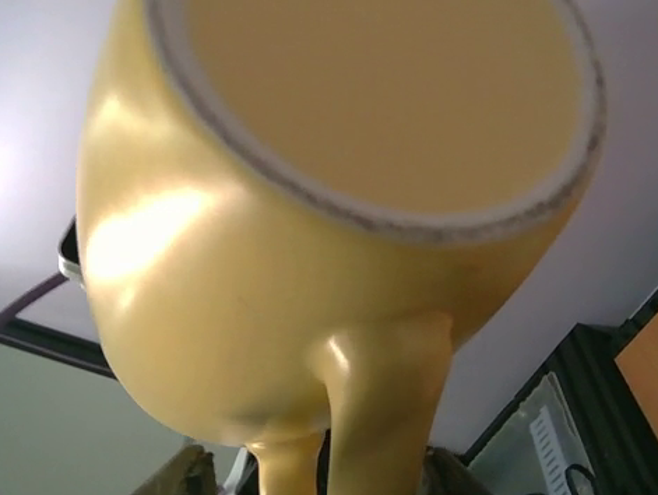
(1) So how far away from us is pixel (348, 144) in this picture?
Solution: About 5.8 centimetres.
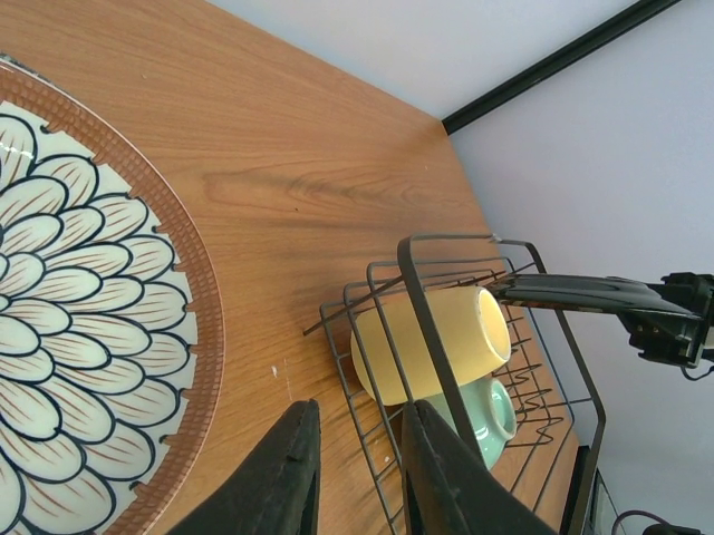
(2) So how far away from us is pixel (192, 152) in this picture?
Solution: About 32.0 centimetres.
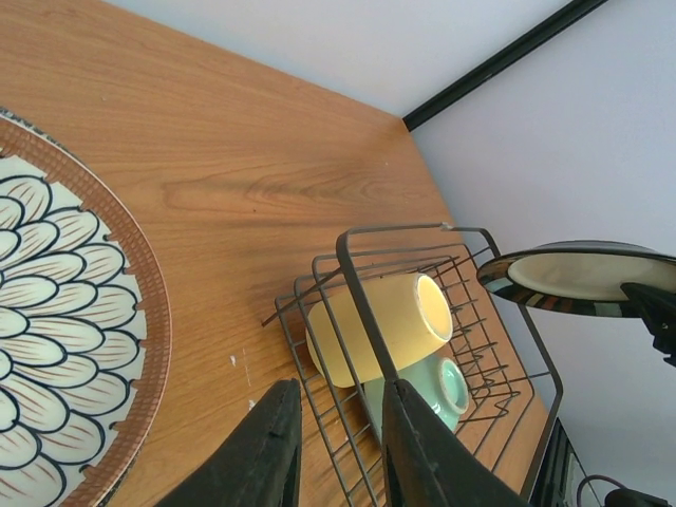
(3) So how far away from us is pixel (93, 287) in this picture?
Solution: About 22.2 centimetres.
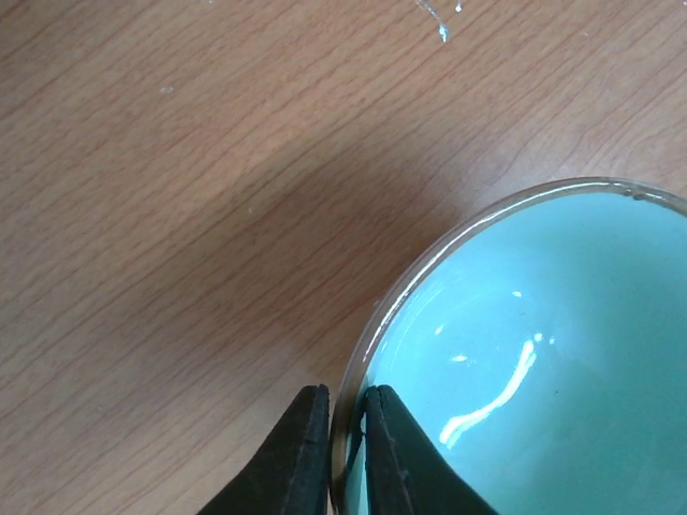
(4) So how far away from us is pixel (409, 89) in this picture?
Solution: About 14.2 centimetres.
